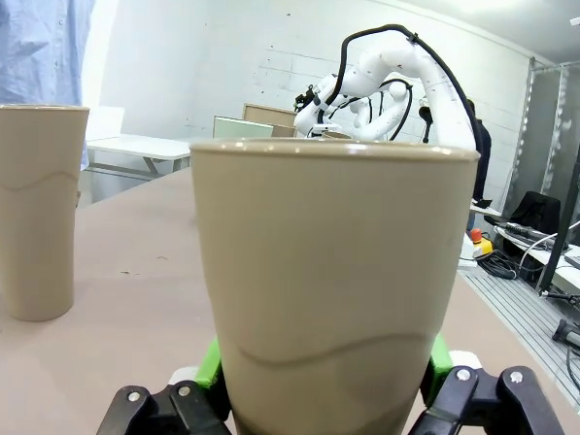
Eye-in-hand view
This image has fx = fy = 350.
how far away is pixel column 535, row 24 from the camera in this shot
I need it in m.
Around 2.744 m.

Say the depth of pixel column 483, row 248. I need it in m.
Around 1.039 m.

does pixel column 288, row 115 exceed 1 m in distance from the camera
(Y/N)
Y.

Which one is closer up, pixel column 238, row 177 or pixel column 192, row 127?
Pixel column 238, row 177.

